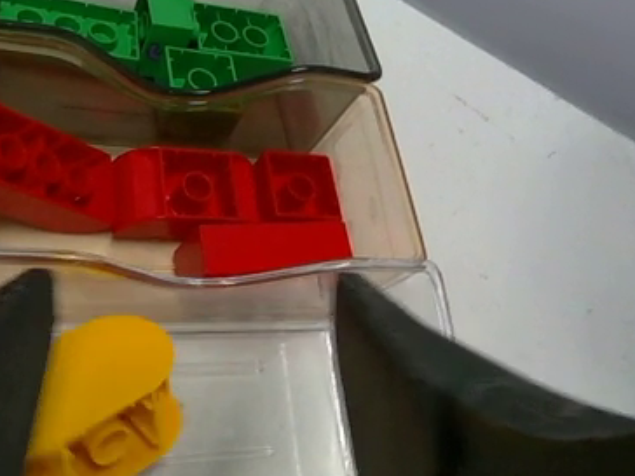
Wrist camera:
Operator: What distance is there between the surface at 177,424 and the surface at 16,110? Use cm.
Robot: 13 cm.
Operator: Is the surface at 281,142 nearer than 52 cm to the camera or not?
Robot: Yes.
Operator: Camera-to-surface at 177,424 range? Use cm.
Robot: 22 cm.
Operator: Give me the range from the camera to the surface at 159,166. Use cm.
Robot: 26 cm.
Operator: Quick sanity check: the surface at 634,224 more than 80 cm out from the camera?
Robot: No.
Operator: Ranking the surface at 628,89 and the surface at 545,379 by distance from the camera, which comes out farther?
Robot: The surface at 628,89.
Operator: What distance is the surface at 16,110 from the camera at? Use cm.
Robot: 24 cm.
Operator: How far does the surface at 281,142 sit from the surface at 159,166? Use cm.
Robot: 6 cm.
